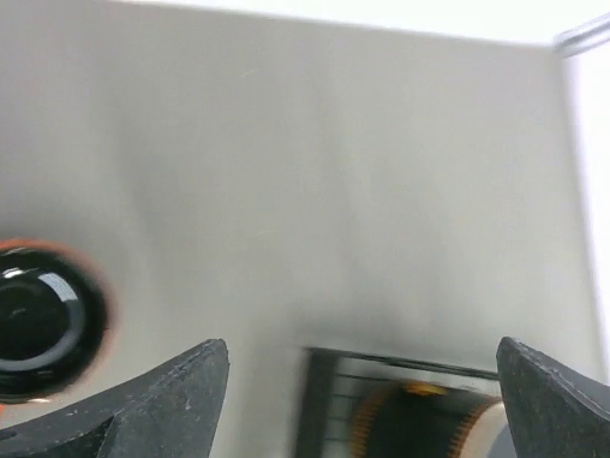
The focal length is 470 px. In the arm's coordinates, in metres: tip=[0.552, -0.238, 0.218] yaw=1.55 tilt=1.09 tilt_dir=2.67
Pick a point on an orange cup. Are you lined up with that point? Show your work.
Orange cup: at (22, 331)
Where the gripper would land if lowered vertically: (170, 332)
Offset right in the image: about -0.082 m
Offset up in the image: about 0.003 m
Image right, in the arm's axes = (cos(yaw), sin(yaw)) = (cos(1.55), sin(1.55)) = (0.021, 1.000)
Image up, in the arm's axes = (-sin(yaw), cos(yaw)) = (-1.000, 0.021)
Move = offset right * image right + offset up * image up = -0.082 * (0.021, 1.000) + 0.003 * (-1.000, 0.021) = (-0.005, -0.082) m
Target = tip + move = (0.552, -0.238) + (-0.005, -0.082) = (0.547, -0.320) m
Distance to move = sqrt((-0.005)^2 + (-0.082)^2) = 0.082 m
Lined up (within 0.02 m)? 0.082 >= 0.02, so no
